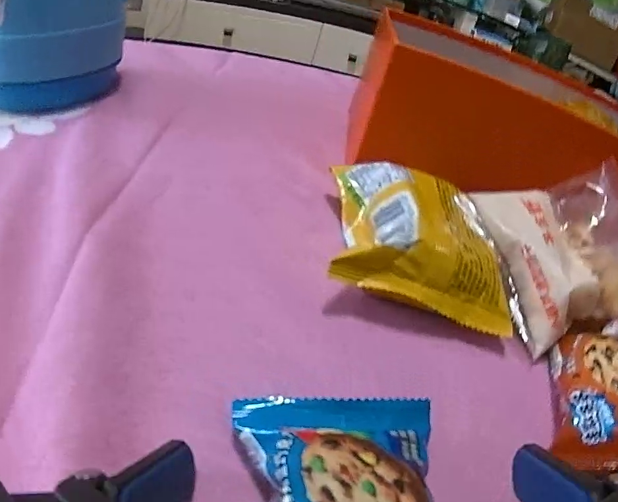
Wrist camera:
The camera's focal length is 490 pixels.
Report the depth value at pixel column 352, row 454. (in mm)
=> 135 mm
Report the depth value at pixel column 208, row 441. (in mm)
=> 154 mm
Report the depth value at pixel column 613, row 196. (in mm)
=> 243 mm
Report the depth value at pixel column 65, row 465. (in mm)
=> 132 mm
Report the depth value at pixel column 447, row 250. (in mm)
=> 216 mm
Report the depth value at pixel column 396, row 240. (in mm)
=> 209 mm
